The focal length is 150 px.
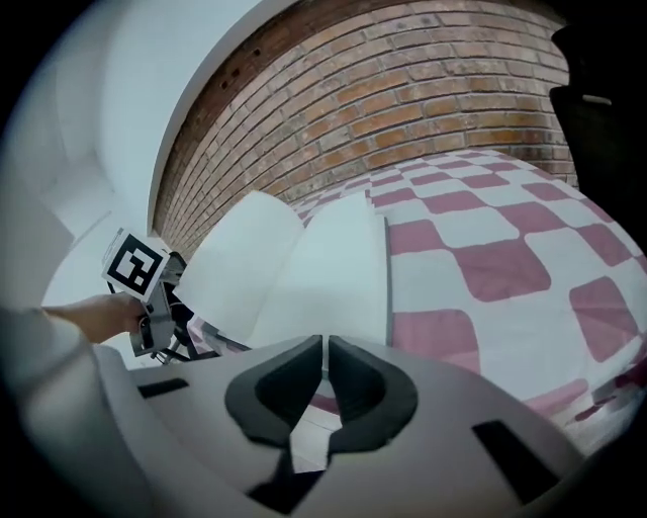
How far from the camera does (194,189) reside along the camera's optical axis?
76.7cm

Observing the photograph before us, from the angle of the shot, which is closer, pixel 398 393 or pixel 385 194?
pixel 398 393

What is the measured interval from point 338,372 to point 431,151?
614mm

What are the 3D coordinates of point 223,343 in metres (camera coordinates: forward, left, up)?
(0.175, 0.141, -0.116)

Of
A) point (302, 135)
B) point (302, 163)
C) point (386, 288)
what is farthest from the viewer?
point (302, 163)

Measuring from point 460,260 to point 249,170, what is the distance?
79.7 centimetres

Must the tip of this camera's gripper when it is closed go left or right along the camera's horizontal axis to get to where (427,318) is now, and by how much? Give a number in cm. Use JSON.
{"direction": "right", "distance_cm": 8.3}

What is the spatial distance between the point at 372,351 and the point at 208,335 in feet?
0.86

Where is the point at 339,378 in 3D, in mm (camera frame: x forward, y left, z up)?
(87, -9, -80)

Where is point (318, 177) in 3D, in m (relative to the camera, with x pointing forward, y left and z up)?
(0.556, 0.025, 0.322)

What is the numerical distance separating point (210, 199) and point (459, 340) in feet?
3.81

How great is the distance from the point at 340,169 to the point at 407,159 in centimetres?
23.9

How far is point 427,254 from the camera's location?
0.459 ft

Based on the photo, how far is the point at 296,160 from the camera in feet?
1.74

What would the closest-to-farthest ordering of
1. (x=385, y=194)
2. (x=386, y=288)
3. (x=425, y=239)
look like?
(x=386, y=288) < (x=425, y=239) < (x=385, y=194)

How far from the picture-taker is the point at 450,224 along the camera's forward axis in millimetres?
152

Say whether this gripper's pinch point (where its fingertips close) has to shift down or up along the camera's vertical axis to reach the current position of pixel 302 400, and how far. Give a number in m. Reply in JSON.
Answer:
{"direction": "down", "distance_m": 0.038}

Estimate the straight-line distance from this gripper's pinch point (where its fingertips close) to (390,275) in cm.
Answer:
8.8

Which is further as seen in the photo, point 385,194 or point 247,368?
point 385,194

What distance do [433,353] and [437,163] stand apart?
0.47 meters

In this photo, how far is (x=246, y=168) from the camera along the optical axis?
0.60 metres

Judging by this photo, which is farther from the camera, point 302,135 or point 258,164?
point 258,164

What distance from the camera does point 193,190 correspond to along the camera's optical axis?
777 millimetres

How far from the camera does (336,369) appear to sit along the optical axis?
0.09 metres

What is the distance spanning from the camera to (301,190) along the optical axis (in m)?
0.61

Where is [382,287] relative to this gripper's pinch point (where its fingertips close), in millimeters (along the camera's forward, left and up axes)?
(29, -60, 27)

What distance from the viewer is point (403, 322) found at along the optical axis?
10.5 cm
